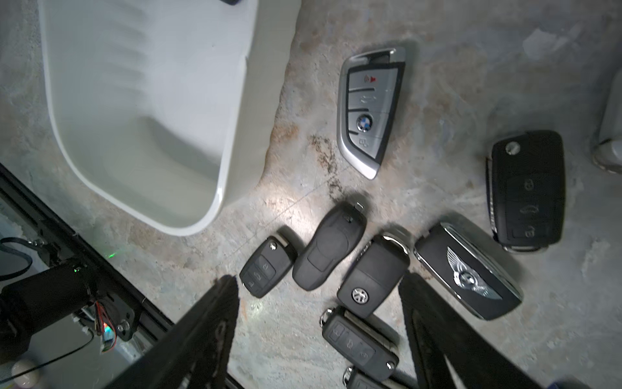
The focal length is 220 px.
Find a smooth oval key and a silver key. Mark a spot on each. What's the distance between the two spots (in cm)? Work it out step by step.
Smooth oval key: pixel (328, 250), depth: about 16.4 cm
Silver key: pixel (370, 111), depth: about 14.4 cm
Gap in the image plane: about 9.4 cm
Depth gap = 16.4 - 14.4 = 2.0 cm
Total distance = sqrt(gap in the image plane^2 + depth gap^2) = sqrt(9.4^2 + 2.0^2) = 9.6 cm
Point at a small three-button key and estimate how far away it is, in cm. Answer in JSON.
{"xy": [264, 270], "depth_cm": 18.9}
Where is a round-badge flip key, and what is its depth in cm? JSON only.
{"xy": [370, 279], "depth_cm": 16.1}
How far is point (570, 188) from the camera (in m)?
0.132
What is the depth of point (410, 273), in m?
0.090
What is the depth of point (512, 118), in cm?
13.5
